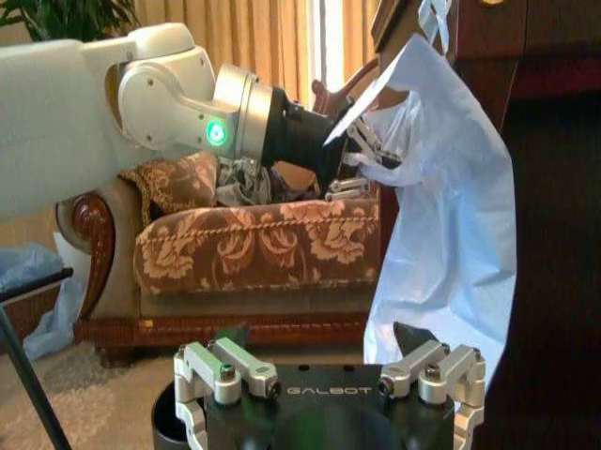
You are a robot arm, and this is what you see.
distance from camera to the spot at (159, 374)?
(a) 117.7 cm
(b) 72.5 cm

(a) 117.7 cm

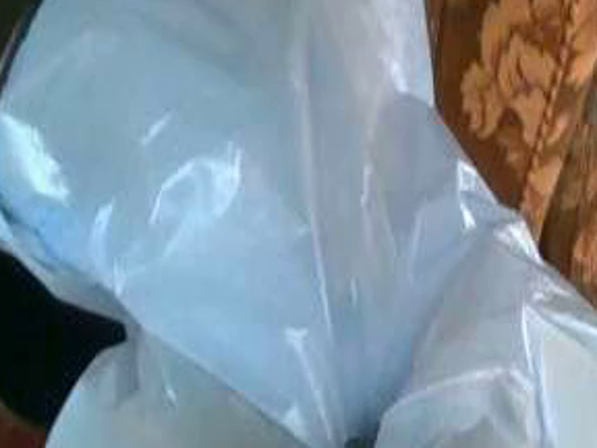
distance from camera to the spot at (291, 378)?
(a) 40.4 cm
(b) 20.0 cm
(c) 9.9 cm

(b) 20.0 cm

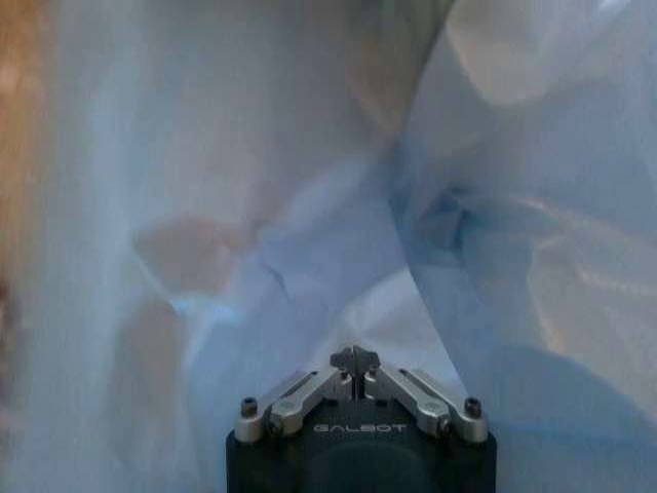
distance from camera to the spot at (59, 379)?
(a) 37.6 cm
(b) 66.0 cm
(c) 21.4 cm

(a) 37.6 cm

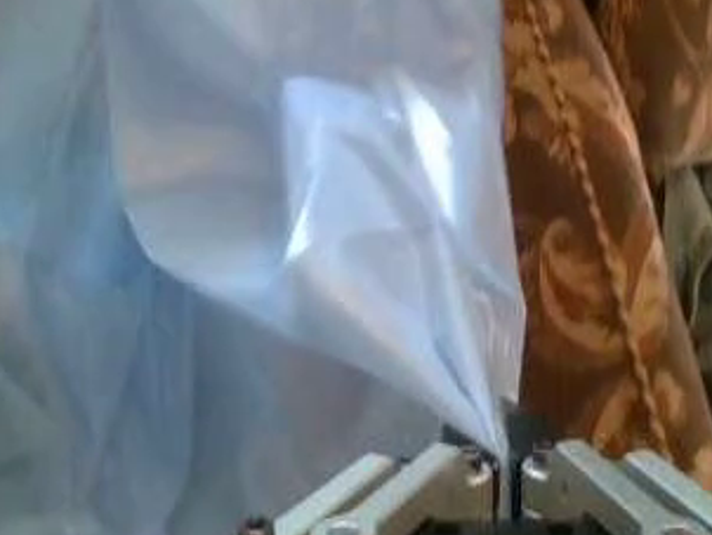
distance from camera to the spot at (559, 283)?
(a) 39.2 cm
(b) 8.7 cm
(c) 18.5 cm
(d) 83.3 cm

(d) 83.3 cm

